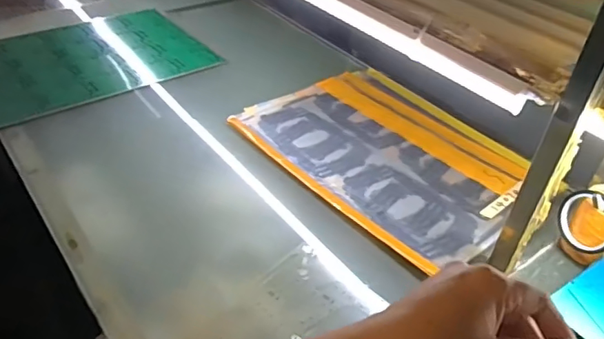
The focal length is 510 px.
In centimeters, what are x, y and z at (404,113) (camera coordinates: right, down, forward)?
(21.1, -11.6, 105.7)

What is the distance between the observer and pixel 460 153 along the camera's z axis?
97.6 centimetres

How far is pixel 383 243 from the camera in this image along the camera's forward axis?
2.513ft

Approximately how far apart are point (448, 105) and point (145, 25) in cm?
78.0

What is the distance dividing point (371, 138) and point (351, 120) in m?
0.065

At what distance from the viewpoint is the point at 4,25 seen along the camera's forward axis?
4.068 feet

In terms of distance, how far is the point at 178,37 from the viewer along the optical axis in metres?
1.267

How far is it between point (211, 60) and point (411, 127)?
49.5 cm

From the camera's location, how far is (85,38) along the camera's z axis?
119.4 cm

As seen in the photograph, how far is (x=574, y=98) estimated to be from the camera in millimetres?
565

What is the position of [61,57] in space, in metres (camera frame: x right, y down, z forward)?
(-0.516, -0.241, 1.101)

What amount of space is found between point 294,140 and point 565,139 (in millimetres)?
488

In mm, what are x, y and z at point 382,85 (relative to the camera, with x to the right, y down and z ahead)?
(177, -185, 1131)

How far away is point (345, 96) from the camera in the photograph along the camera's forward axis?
1085 mm

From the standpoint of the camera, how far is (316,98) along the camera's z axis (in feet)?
3.570

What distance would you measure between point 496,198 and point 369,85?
1.272 feet

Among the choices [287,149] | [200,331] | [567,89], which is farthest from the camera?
[287,149]

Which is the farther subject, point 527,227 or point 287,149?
point 287,149

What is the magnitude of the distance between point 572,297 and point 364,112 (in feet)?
1.717

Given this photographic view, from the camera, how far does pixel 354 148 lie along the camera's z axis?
95.4cm

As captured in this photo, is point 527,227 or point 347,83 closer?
point 527,227

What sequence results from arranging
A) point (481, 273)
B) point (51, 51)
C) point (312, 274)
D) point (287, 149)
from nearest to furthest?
1. point (481, 273)
2. point (312, 274)
3. point (287, 149)
4. point (51, 51)
